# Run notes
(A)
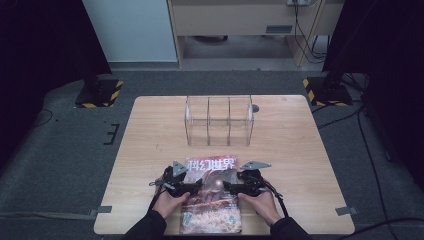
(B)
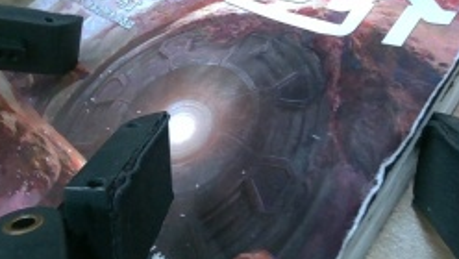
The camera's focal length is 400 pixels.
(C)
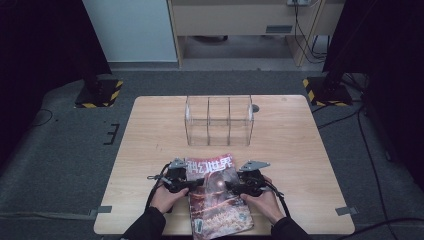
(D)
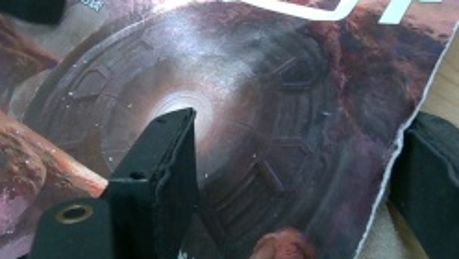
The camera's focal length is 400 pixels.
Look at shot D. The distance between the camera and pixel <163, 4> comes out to 15 cm.
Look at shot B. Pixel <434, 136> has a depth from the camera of 8 cm.
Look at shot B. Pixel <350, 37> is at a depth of 11 cm.
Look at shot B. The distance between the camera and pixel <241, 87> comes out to 12 cm.
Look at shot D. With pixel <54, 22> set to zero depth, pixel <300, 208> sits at -4 cm.
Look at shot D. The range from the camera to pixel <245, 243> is 10 cm.
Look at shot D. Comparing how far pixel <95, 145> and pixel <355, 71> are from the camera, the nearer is pixel <355, 71>.
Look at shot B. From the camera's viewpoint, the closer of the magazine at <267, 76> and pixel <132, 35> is the magazine at <267, 76>.
